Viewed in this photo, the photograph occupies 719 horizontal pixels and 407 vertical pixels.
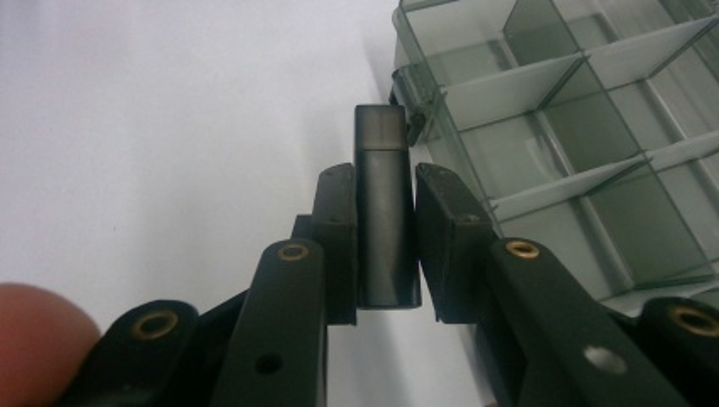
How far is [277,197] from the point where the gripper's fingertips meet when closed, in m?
0.077

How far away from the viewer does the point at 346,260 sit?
7.8 centimetres

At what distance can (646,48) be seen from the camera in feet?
0.529

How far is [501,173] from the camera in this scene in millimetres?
177

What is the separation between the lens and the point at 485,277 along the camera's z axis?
74mm

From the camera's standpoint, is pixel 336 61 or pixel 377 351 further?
pixel 336 61

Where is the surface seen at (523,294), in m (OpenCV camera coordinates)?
(0.027, 0.015, 0.060)

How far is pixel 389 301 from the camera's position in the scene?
0.088 metres

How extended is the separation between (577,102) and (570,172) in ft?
0.109

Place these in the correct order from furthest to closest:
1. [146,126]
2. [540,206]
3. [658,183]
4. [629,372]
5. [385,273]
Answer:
[146,126], [540,206], [658,183], [385,273], [629,372]

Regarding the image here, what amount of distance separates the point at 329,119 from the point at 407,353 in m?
0.115

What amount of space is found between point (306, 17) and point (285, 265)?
0.179 m

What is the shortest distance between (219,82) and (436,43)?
0.114 meters

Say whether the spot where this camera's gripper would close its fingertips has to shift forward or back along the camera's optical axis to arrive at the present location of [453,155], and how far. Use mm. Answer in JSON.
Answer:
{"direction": "forward", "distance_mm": 30}

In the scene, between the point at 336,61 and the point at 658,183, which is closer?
the point at 658,183

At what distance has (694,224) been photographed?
170mm

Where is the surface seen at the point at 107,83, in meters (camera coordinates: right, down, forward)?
(-0.131, -0.062, 0.191)

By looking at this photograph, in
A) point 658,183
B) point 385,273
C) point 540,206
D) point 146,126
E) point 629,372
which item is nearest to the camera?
point 629,372

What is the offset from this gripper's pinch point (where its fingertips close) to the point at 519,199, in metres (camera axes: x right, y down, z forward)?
(0.050, -0.008, 0.022)

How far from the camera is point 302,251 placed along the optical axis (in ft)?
0.238

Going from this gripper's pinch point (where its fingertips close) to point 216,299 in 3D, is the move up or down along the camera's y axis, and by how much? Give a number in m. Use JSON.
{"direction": "down", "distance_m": 0.035}

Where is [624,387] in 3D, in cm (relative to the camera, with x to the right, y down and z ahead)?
(3.2, 2.2, 4.4)

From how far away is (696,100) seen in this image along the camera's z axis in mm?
189

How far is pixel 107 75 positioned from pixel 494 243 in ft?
0.696

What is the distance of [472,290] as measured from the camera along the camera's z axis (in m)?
0.079

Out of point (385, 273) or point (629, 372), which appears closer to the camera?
point (629, 372)

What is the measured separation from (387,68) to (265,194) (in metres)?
0.092
